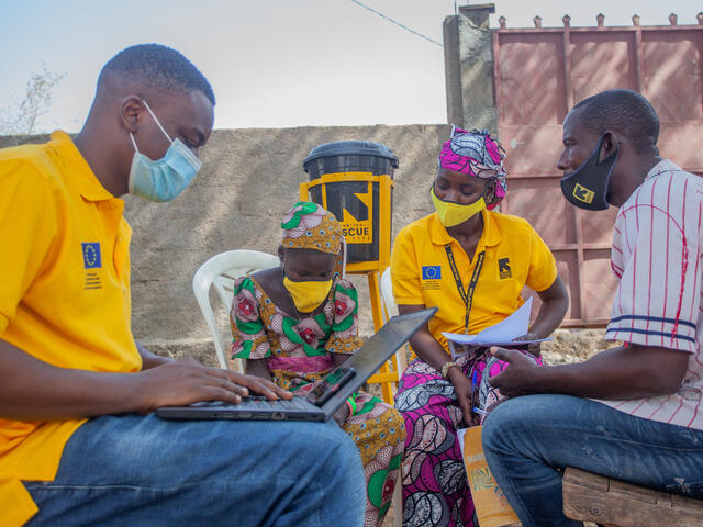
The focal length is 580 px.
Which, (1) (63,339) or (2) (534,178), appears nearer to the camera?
(1) (63,339)

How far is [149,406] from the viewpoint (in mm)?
1341

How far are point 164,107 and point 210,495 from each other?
1.03 meters

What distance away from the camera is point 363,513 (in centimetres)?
140

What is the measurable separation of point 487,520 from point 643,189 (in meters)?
1.19

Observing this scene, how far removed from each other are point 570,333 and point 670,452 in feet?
12.5

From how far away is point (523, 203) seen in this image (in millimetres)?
5508

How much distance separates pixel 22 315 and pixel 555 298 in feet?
8.36

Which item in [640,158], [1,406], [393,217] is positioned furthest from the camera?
[393,217]

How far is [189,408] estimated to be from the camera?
4.31 ft

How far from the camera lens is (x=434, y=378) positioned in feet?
8.73

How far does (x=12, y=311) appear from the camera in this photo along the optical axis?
47.0 inches

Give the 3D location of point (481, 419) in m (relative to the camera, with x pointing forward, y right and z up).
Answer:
(2.42, 0.54, -0.65)

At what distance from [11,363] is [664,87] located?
6.03 m

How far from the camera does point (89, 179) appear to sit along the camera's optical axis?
1479mm

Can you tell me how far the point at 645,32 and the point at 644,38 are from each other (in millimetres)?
68

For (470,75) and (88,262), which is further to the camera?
(470,75)

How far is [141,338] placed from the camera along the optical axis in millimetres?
5113

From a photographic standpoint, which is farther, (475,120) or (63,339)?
(475,120)

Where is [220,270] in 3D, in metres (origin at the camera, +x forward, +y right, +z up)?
(3.52, -0.79, -0.04)

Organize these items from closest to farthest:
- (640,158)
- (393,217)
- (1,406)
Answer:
(1,406) → (640,158) → (393,217)

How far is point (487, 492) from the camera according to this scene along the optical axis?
2025mm

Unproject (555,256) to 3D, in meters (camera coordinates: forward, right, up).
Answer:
(5.47, 1.91, 0.07)
